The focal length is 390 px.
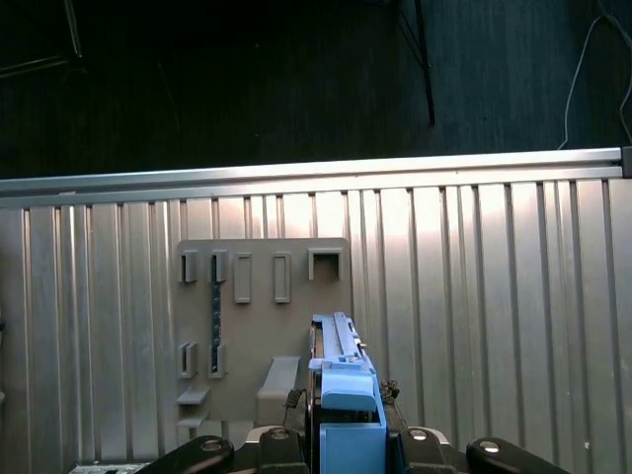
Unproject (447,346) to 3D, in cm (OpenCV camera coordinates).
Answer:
(15.8, 12.6, 46.8)

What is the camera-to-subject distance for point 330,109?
1.272 m

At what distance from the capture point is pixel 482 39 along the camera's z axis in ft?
4.154

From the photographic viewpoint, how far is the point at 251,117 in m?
1.281

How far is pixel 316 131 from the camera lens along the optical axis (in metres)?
1.272

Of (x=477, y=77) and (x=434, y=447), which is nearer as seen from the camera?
(x=434, y=447)

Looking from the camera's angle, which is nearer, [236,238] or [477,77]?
[236,238]

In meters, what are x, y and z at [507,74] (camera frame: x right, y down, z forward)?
(0.622, -0.542, 1.260)

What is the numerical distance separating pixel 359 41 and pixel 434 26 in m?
0.248

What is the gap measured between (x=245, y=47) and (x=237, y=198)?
1.015 m

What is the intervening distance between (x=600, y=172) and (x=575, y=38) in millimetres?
1107

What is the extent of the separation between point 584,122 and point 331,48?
0.855 metres

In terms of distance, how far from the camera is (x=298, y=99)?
1.277 metres

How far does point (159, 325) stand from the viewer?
474 mm

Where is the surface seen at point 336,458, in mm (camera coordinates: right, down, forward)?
(6, 66, 118)

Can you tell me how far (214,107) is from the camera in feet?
4.223

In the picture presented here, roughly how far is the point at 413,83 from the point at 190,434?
118.9 centimetres

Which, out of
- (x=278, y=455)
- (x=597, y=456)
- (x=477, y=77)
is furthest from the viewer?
(x=477, y=77)

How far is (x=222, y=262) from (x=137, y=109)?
1082mm

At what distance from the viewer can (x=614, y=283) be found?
0.466 m

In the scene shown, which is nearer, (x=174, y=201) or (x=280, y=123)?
(x=174, y=201)

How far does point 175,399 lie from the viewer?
471mm

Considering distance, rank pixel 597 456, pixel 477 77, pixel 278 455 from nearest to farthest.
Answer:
pixel 278 455
pixel 597 456
pixel 477 77
